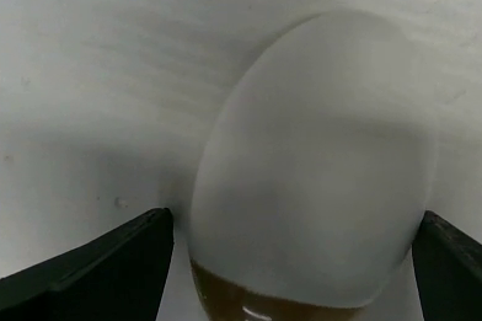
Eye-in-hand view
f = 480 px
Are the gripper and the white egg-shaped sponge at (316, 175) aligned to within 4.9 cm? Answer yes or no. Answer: Yes
